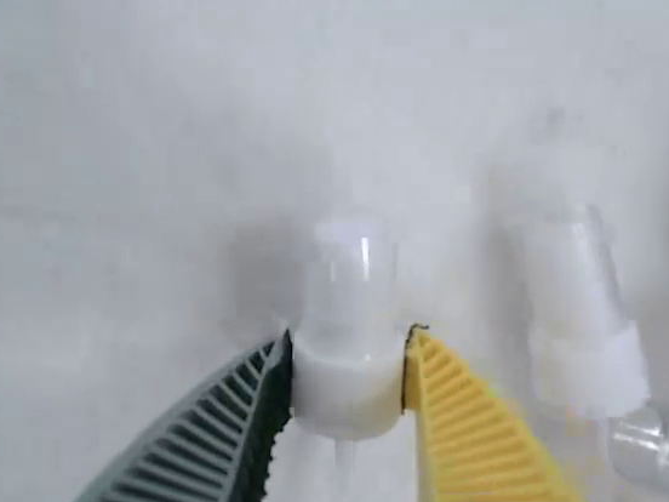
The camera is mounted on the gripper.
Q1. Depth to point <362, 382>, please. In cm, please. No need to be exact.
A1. 11 centimeters

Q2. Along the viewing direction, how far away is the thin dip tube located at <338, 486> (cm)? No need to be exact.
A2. 14 centimeters

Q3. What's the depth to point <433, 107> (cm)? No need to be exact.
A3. 13 centimeters

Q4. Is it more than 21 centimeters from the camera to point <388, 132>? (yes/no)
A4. no

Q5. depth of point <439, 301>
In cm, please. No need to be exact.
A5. 13 centimeters

